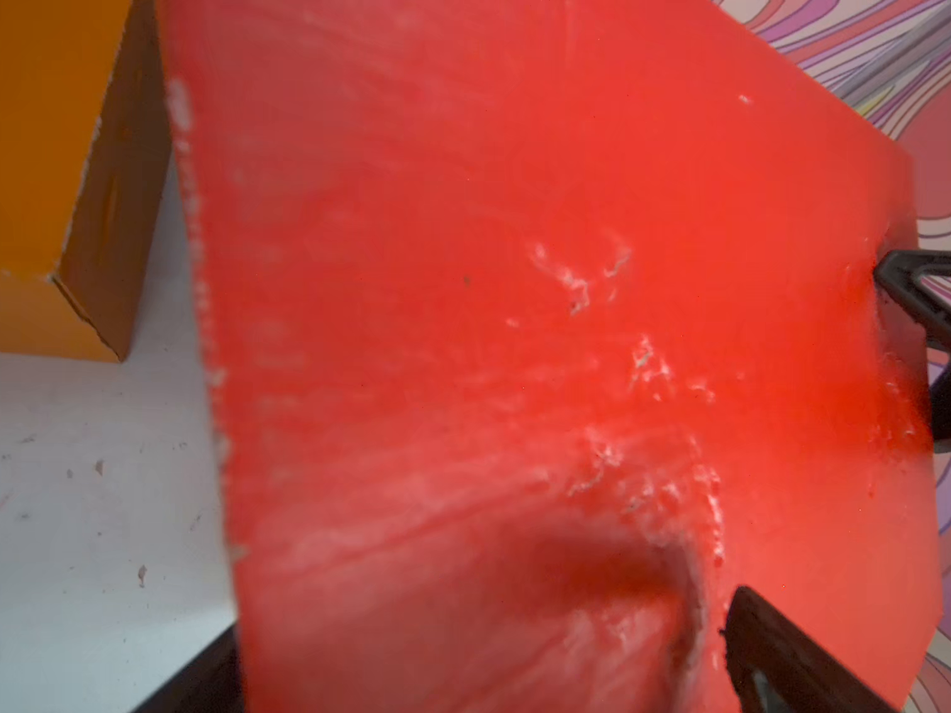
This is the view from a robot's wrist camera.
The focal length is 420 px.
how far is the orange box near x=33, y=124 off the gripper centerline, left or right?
19.6 centimetres to the left
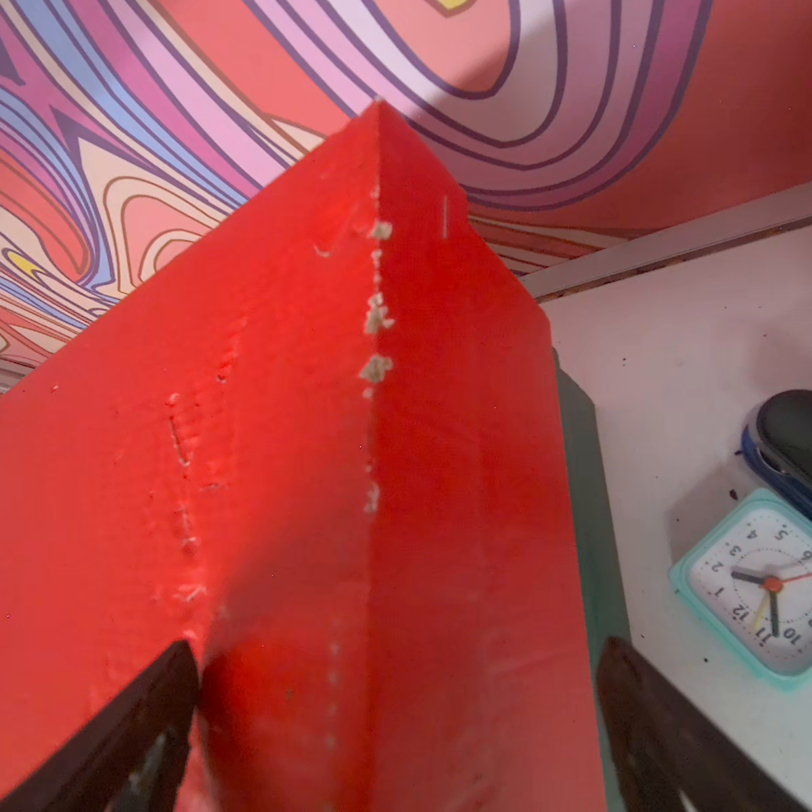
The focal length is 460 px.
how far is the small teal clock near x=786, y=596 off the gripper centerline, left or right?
16.4 centimetres to the right
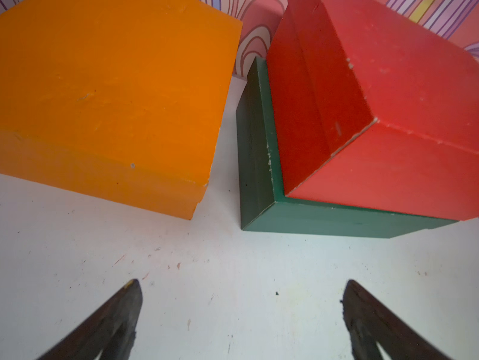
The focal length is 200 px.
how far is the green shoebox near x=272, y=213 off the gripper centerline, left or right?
4.2 centimetres to the right
